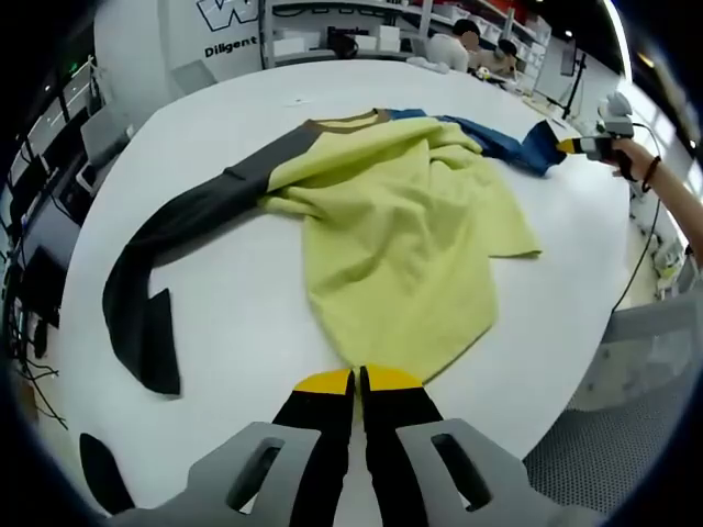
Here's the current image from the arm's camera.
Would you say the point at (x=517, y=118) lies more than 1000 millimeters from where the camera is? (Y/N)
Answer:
N
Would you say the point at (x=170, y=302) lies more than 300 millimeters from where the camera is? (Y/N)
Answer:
N
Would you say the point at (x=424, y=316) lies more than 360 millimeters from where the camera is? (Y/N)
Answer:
N
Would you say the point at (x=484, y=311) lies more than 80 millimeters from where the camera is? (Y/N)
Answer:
Y
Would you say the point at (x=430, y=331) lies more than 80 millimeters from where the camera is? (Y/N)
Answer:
Y
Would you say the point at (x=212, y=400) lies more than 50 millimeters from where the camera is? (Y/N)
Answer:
Y
